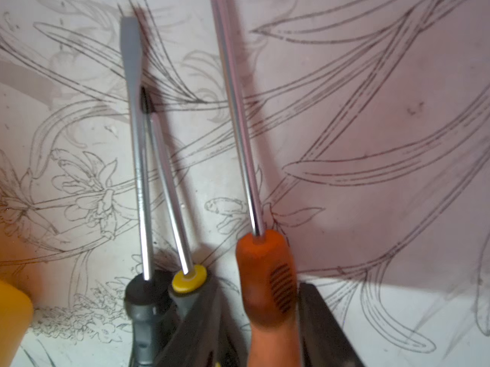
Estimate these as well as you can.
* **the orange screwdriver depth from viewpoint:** 0.089 m
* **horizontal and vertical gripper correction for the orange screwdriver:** 0.003 m to the right and 0.014 m up
